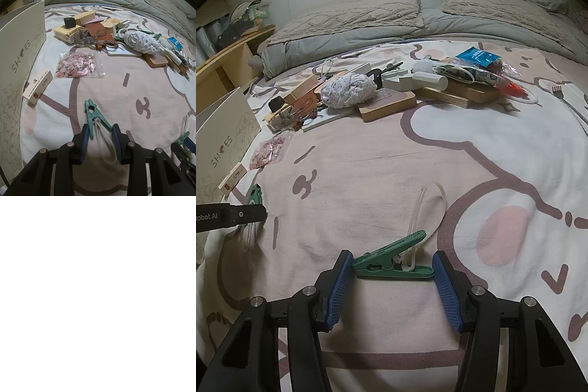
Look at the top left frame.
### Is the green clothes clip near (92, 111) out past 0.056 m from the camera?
Yes

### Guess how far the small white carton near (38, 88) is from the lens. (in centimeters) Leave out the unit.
11.3

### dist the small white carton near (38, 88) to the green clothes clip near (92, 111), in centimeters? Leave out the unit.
8.7

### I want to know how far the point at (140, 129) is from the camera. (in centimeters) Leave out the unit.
12.3

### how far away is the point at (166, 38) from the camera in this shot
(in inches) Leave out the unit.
9.4

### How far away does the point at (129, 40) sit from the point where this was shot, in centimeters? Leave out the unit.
15.8

